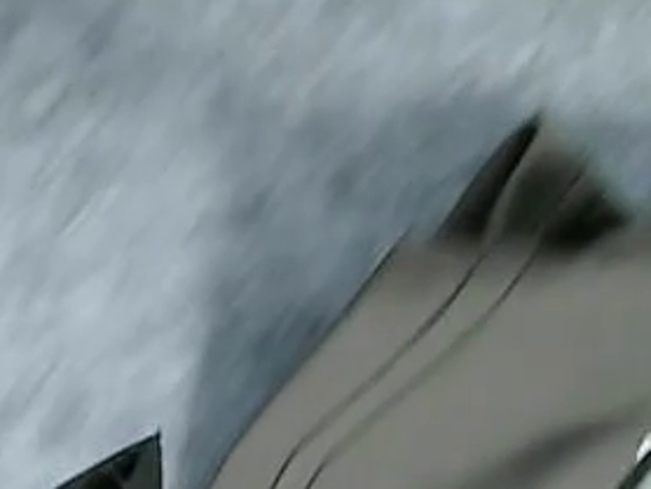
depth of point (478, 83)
17.9 cm
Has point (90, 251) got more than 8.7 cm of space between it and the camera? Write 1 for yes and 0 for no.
1
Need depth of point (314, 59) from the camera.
17.4 cm
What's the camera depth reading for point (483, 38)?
17.8 cm
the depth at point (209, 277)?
17.6 cm
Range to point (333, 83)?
17.5 cm
